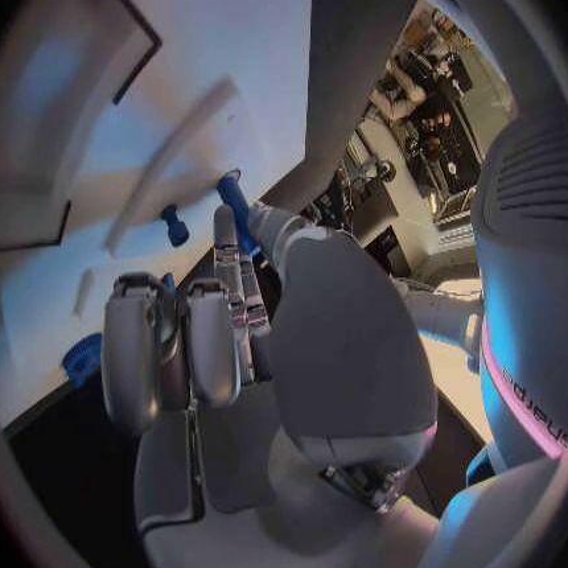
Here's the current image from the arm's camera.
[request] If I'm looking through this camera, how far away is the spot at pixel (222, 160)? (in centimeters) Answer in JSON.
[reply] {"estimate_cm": 10.1}
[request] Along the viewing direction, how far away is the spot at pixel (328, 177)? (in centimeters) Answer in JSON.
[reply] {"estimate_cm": 42.4}
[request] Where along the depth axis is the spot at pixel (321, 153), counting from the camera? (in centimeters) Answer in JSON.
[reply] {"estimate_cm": 24.0}
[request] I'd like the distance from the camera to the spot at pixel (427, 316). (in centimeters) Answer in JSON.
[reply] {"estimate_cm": 34.7}
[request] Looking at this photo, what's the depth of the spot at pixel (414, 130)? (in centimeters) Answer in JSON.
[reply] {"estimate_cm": 171.3}
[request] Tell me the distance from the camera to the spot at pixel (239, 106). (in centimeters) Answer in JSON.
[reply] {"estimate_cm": 7.6}
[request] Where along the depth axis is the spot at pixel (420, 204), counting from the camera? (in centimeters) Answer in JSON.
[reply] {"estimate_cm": 232.7}
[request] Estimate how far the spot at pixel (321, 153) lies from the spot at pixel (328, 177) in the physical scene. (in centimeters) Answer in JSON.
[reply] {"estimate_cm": 20.2}
